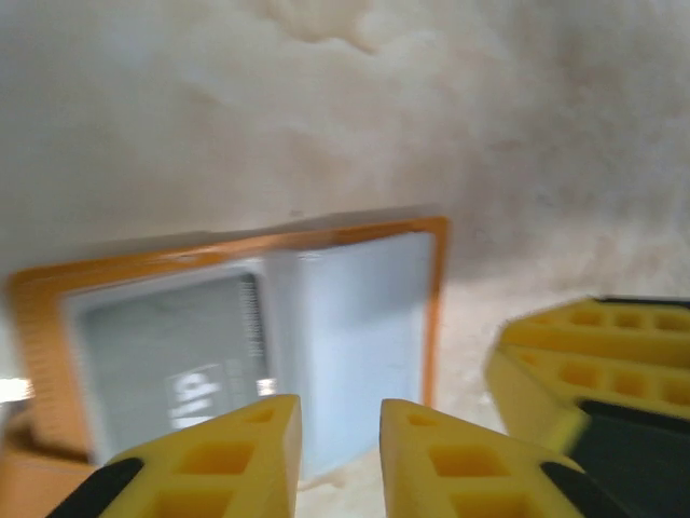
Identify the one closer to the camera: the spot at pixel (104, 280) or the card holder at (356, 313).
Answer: the spot at pixel (104, 280)
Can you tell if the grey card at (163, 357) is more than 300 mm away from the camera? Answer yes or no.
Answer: no
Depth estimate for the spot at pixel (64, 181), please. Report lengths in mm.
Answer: 114 mm
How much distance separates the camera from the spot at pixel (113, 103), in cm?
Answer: 11.7 cm
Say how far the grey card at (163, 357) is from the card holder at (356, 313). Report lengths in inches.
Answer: 2.8 in
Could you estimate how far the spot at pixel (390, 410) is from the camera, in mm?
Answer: 82 mm
